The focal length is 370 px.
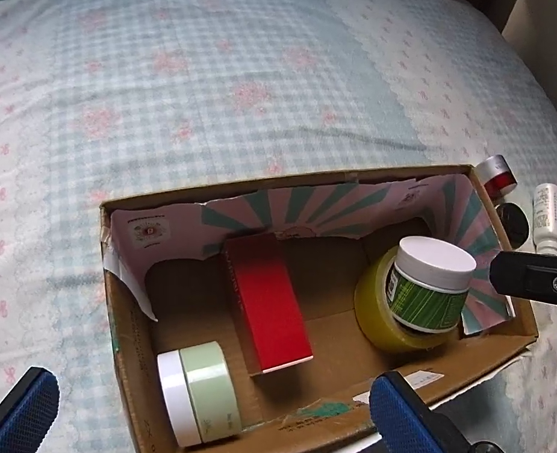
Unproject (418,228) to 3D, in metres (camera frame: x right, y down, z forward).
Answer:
(0.148, -0.001, 0.374)

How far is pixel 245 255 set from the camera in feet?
0.917

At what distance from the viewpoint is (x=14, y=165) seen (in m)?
0.309

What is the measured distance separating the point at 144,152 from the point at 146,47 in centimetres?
17.4

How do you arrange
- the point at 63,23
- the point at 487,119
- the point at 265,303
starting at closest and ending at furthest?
the point at 265,303 → the point at 63,23 → the point at 487,119

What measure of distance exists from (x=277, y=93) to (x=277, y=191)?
20.3 cm

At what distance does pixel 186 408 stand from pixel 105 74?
0.377 meters

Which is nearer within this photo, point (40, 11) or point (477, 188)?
point (477, 188)

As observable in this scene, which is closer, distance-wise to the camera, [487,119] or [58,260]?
[58,260]

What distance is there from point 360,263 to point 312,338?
0.086 m

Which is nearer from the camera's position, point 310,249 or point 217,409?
point 217,409

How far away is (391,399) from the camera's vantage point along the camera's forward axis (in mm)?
97

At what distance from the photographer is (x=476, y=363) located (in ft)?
0.794

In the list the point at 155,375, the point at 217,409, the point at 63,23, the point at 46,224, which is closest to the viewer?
the point at 217,409

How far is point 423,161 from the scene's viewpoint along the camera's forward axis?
16.74 inches

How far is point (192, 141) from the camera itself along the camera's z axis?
1.185ft

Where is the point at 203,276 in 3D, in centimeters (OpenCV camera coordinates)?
(-6.1, 4.1, 30.1)

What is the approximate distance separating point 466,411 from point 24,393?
14.65 inches

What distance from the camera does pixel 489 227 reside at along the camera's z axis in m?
0.295

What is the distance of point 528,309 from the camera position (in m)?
0.261

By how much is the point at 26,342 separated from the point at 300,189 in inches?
10.00

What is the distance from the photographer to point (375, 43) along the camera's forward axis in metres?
0.509

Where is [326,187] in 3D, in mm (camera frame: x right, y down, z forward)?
(35, -29, 269)
